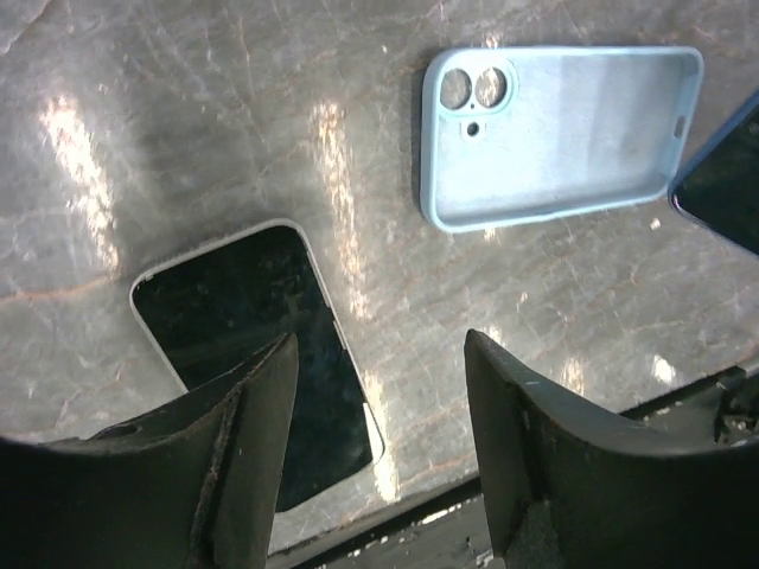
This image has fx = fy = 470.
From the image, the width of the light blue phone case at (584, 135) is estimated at 3.1 inches.
